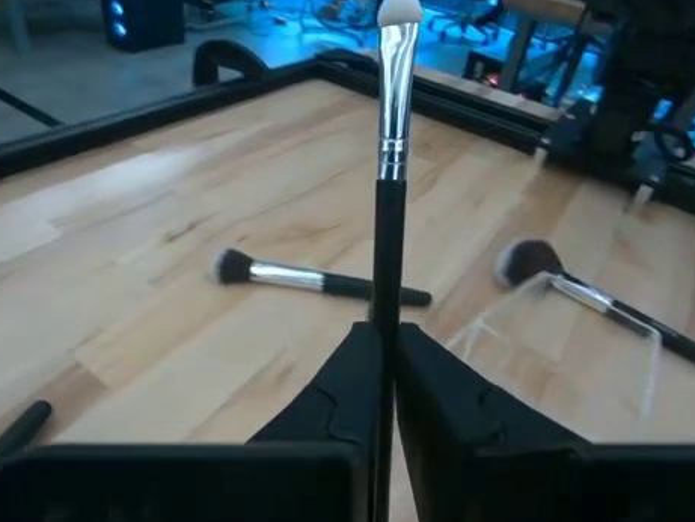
Compare the depth of the surface at 225,160 and the surface at 162,391. Which is farther?

the surface at 225,160

Is the surface at 118,261 more distant from the camera than 15 centimetres? Return a boolean.

true

Is the camera closer to the surface at 632,415 than to the surface at 486,276? Return a boolean.

true

I'd like to know the distance between the surface at 225,160 and the surface at 162,391. No need to be exact. Write numbers in words.

twenty-six centimetres

